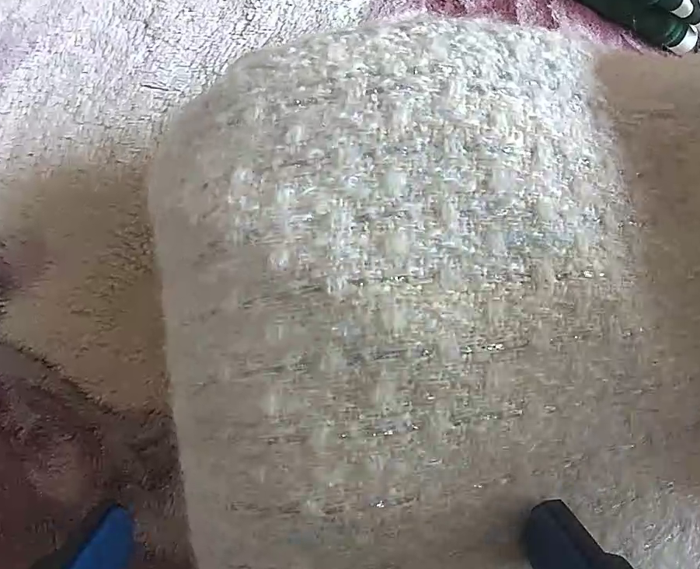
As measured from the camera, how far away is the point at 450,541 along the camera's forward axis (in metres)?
0.11

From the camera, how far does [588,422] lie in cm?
12.5

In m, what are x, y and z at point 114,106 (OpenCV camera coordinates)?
(-0.113, -0.092, 0.208)

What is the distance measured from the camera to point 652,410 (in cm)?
13.0

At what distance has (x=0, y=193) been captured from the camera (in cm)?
19.1

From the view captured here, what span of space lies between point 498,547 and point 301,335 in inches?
3.00

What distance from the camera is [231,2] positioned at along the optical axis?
0.770ft

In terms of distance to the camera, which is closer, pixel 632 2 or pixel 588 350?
pixel 588 350

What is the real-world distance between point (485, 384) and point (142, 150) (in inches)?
6.95

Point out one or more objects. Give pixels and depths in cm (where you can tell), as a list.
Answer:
- floral blanket [0, 92]: 20.8 cm
- folded white garment [435, 333]

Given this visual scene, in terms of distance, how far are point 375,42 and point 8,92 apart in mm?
209

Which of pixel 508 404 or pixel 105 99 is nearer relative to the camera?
pixel 508 404

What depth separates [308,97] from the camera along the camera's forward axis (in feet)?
0.45

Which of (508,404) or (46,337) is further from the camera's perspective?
(46,337)

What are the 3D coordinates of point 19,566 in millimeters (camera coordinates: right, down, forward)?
(-147, 120, 151)

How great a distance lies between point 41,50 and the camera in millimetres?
217

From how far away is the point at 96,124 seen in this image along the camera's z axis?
0.670 ft
